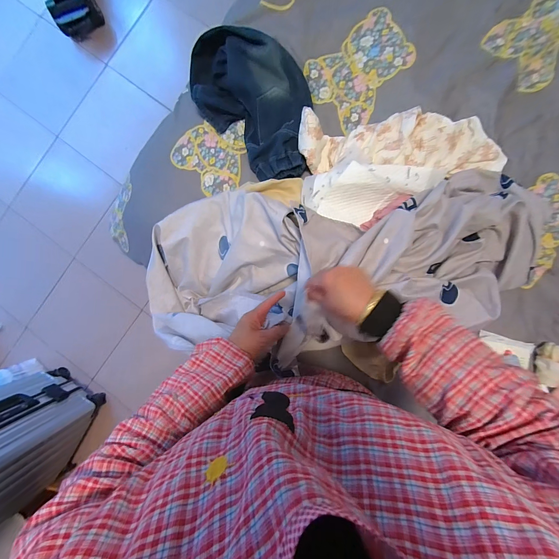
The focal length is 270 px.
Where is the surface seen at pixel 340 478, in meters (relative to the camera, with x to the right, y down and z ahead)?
(0.045, 0.146, 0.202)

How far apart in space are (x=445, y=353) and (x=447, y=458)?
0.131m

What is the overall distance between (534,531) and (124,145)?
1.532 meters

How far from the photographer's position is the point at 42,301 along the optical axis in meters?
1.270

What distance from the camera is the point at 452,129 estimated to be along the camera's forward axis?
2.058ft

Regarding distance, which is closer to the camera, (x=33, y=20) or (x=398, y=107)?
(x=398, y=107)

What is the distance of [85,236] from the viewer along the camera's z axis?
1.251m

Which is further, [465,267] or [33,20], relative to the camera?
[33,20]

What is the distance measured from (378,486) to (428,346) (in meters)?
0.171

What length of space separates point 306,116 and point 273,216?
0.818 ft

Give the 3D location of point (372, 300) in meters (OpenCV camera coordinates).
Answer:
(0.119, 0.027, 0.351)

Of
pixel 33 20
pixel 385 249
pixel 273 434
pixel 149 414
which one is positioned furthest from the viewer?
pixel 33 20

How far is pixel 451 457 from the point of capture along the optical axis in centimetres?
19.2

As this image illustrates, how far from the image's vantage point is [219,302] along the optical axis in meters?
0.651

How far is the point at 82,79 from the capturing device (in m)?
1.213

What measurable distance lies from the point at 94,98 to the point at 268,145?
1093mm

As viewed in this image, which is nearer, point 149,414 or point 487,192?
point 149,414

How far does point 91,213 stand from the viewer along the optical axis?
1.241 meters

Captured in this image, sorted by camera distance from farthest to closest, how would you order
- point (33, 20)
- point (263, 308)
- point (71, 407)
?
point (33, 20) > point (71, 407) > point (263, 308)

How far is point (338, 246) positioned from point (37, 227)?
139.0 cm

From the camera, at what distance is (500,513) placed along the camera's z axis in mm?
155

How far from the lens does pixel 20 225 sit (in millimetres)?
1257

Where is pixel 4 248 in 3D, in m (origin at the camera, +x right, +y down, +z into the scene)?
(-1.259, -0.141, 1.258)
